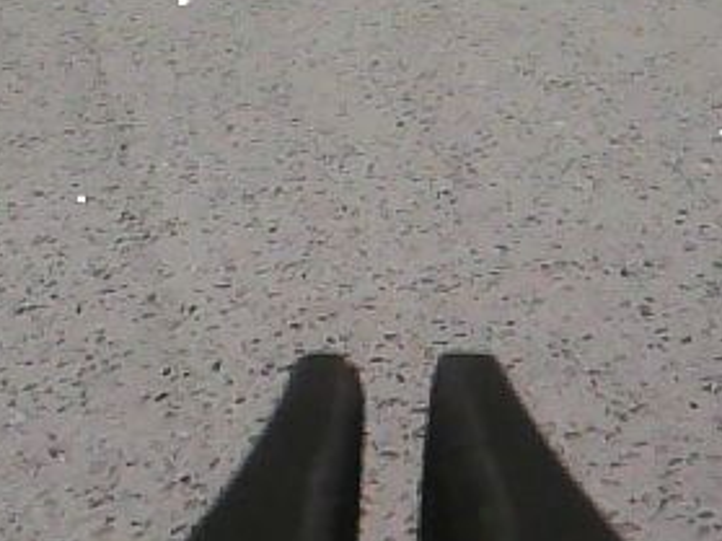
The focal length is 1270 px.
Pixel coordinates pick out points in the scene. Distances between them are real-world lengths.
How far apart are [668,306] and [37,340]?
0.434 ft

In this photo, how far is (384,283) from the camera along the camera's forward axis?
0.920ft

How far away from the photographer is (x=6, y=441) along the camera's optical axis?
25.2cm

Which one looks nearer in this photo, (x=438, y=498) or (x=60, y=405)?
(x=438, y=498)

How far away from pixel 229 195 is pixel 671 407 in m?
0.130

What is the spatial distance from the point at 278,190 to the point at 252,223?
0.64 inches

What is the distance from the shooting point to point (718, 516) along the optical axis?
8.43 inches

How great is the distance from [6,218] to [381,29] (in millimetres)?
136

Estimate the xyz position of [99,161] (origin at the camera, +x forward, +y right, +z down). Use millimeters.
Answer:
(345, -70, -29)

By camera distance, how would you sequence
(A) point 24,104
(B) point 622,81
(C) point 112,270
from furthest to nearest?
(A) point 24,104 > (B) point 622,81 > (C) point 112,270

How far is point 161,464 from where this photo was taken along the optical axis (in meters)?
0.242

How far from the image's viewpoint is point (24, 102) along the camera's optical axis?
0.382 meters

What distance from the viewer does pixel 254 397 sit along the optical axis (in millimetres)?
254

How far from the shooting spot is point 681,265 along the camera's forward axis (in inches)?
10.72

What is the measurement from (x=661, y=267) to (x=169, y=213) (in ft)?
0.395

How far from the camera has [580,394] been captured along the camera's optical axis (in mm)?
242

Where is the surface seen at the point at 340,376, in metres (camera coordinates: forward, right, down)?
(0.107, -0.002, 0.009)

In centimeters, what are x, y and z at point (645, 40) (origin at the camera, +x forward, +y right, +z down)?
(36.8, 8.4, -6.7)

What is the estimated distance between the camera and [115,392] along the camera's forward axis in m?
0.260

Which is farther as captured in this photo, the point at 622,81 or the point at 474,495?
the point at 622,81

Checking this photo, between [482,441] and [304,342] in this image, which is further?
[304,342]

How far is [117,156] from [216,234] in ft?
0.178

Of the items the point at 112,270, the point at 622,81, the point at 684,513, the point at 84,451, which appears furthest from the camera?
the point at 622,81
